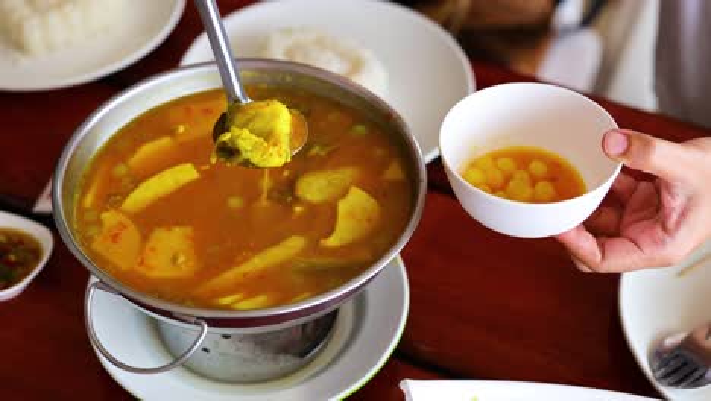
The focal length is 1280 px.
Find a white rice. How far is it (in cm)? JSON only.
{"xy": [328, 55], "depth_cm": 104.1}
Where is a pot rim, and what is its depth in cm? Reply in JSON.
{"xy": [262, 313], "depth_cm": 71.2}
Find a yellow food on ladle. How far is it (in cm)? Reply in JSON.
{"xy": [260, 134], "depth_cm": 80.3}
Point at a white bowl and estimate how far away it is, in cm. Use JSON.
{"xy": [527, 128], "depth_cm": 83.7}
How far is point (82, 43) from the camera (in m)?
1.088
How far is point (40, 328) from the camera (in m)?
0.842
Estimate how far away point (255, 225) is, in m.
0.800
